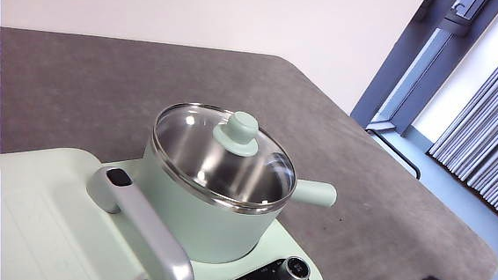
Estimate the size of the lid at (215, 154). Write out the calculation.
True size ≈ 15.3 cm
Endpoints: (152, 134), (295, 179)
Size in the image = √((295 − 152)² + (179 − 134)²) = 150 px
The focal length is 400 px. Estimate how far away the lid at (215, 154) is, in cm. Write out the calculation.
Distance = focal length × true size / size in the image = 400 × 15.3 / 150 = 40.8 cm
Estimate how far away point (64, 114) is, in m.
0.55
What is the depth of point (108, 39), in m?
0.75
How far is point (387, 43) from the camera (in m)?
1.55
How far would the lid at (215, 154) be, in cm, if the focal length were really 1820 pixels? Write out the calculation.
Distance = focal length × true size / size in the image = 1820 × 15.3 / 150 = 185.6 cm
